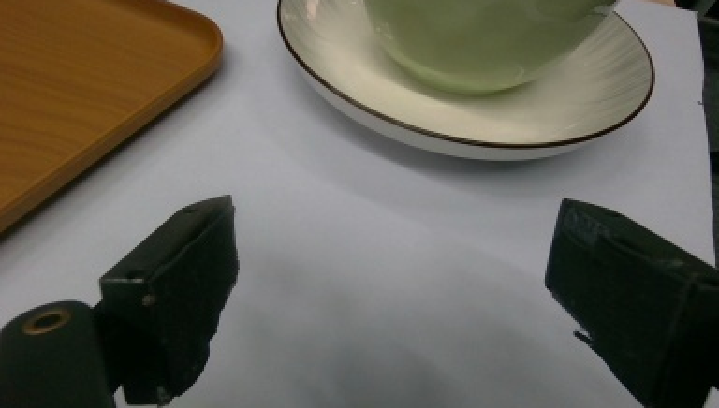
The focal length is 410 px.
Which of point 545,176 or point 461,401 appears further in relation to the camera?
point 545,176

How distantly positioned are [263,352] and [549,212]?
129 mm

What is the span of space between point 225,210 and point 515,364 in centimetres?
10.6

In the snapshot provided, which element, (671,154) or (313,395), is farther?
(671,154)

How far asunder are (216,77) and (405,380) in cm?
17.0

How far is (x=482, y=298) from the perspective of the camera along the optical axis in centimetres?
14.7

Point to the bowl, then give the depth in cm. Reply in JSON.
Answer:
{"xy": [478, 25], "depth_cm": 15.3}

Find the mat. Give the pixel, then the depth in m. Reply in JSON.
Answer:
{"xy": [377, 287], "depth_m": 0.145}

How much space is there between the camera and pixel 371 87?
0.20 m

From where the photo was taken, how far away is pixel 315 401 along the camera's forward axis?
12.0 centimetres

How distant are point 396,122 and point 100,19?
0.19 meters

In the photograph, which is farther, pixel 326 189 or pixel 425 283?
pixel 326 189

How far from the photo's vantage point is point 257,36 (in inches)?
9.26

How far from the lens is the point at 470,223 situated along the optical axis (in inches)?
6.58

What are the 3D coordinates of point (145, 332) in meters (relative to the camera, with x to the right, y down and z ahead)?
(-0.034, 0.020, 0.063)

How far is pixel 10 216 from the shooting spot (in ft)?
0.44

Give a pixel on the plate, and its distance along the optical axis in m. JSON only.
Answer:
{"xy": [555, 118], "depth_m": 0.197}

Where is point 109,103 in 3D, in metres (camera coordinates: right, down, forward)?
(-0.116, -0.046, 0.185)

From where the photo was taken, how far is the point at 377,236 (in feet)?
0.52

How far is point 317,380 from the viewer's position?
12.4cm
